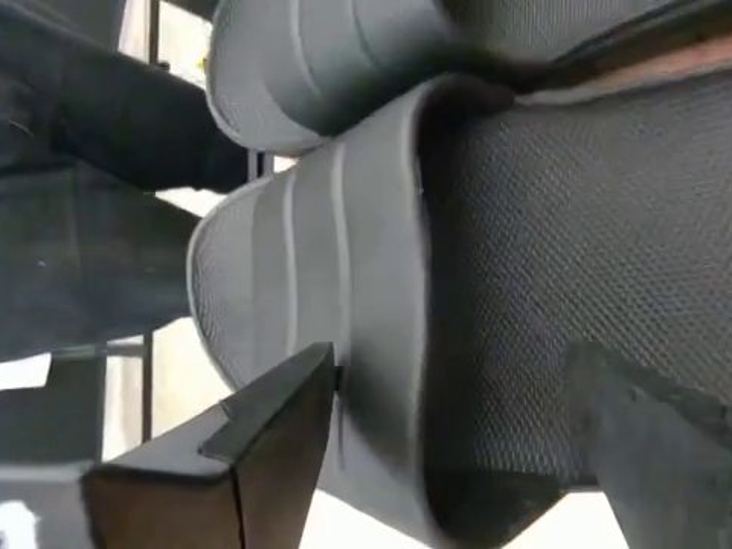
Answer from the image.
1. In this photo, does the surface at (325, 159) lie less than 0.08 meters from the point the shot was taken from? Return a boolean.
false
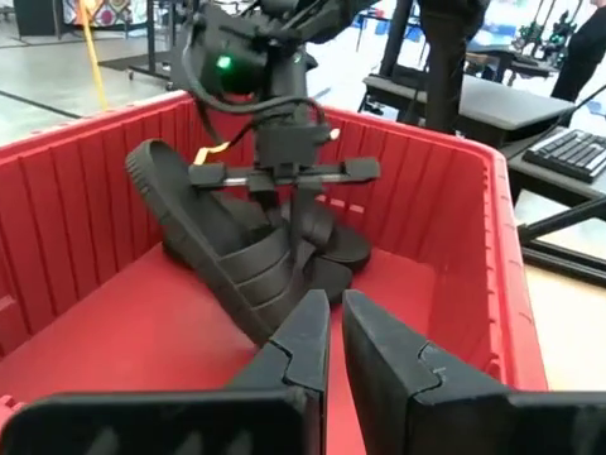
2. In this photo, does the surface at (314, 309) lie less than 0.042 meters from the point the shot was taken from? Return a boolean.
false
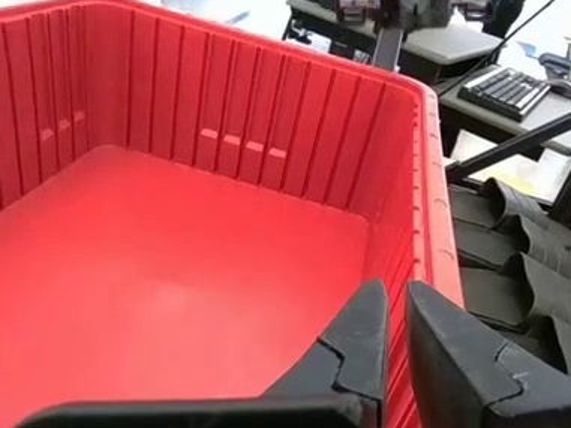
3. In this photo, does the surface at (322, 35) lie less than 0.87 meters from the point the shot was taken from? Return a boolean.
false
